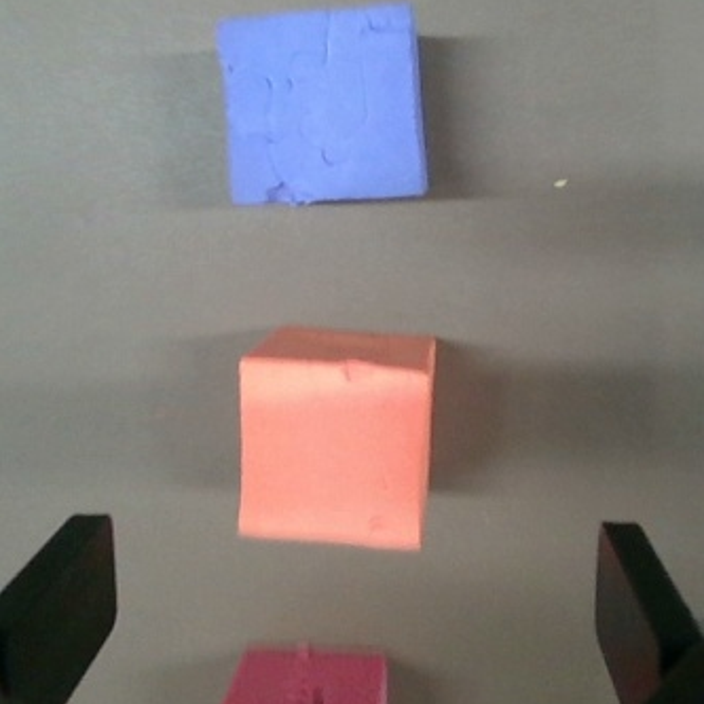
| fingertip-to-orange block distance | 4.1 inches |
